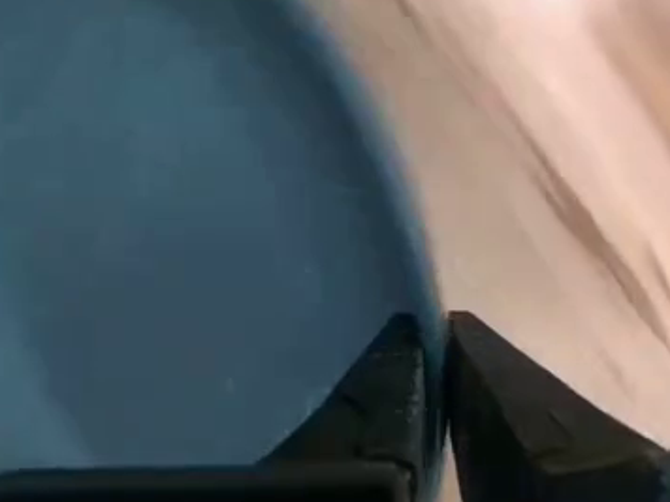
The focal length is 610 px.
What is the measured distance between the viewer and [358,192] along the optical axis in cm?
12.1

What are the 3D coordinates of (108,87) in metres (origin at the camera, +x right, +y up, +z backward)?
(-0.054, 0.039, -0.149)

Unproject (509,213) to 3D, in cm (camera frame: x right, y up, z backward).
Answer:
(3.7, 0.8, -12.6)

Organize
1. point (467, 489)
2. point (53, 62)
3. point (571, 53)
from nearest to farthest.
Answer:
point (467, 489) → point (571, 53) → point (53, 62)

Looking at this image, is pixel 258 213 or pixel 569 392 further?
pixel 258 213

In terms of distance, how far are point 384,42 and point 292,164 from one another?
0.033 meters

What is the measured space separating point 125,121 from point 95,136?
1.1 cm

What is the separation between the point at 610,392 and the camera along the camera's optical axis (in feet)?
0.411

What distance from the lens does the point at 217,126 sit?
0.447 ft

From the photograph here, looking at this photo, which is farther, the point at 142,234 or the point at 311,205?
the point at 142,234

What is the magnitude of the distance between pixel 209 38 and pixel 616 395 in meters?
0.116

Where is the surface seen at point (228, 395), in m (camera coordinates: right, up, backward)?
(-0.024, -0.033, -0.141)

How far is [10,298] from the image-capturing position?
0.175 metres

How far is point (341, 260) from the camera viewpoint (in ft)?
0.404

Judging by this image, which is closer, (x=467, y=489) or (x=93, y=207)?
(x=467, y=489)

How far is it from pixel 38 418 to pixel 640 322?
0.155 m

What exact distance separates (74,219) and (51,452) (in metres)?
0.064

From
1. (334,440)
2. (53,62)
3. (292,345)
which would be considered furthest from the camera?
(53,62)

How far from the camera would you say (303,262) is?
0.420 feet

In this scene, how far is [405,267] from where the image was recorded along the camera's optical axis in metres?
0.117

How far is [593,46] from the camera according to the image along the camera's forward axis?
0.107 meters

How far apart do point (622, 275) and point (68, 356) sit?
0.455ft

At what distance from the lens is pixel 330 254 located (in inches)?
4.91
